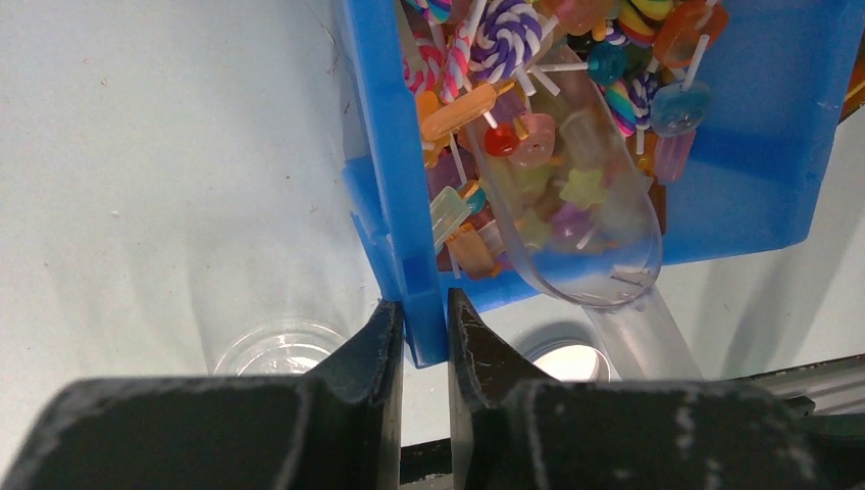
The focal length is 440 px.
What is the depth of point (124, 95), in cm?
17.2
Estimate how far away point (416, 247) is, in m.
0.113
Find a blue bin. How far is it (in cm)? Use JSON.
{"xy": [776, 66], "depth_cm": 14.9}
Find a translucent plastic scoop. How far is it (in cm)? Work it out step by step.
Location: (580, 234)
Opposite edges: (512, 263), (654, 214)
Size in pixels = √((654 - 512)² + (263 - 214)²) = 150 px
Physical size ≈ 6.5 cm
Distance = focal length × physical size / size in pixels = 440 × 6.5 / 150 = 19.1 cm
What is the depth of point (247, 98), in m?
0.186
